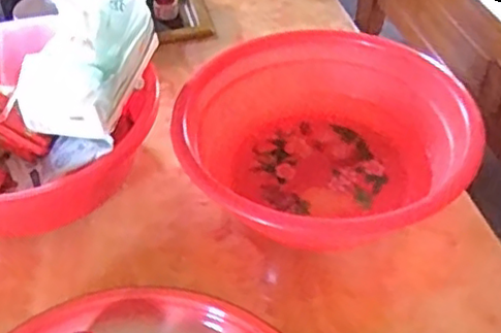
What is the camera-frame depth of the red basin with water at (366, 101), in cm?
73.7
